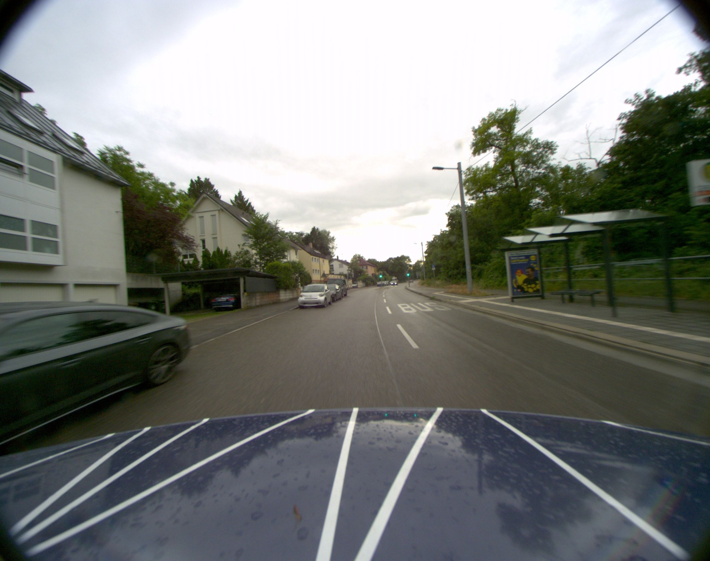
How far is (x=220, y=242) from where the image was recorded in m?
30.1

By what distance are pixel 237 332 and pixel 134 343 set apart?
18.3ft

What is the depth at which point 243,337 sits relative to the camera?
8.22m

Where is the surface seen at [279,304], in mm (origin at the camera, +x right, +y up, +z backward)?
(-5844, -1612, -18970)

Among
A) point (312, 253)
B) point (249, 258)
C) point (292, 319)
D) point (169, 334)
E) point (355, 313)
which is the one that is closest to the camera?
point (169, 334)

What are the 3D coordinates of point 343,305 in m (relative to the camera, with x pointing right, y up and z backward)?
(-0.87, -1.54, -17.53)

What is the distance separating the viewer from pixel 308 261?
178 feet

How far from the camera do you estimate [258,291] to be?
17.3 meters

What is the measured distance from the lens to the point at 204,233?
1201 inches

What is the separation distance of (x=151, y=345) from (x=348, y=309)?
1142cm

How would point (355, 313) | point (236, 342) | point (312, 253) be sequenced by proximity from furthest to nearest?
point (312, 253) > point (355, 313) > point (236, 342)

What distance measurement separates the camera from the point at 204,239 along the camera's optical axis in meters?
30.5

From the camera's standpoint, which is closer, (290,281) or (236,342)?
(236,342)

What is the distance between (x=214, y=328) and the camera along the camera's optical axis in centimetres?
987

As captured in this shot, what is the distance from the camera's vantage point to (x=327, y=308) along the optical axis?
15975mm

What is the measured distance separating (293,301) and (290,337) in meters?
14.9

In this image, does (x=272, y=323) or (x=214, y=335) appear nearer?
(x=214, y=335)

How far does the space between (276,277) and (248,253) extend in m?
7.13

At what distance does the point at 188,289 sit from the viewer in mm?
20549

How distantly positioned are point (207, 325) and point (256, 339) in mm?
4088

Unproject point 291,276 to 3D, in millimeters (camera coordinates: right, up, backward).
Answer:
(-5868, 598, -22674)

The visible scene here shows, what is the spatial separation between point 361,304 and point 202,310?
12.8 meters
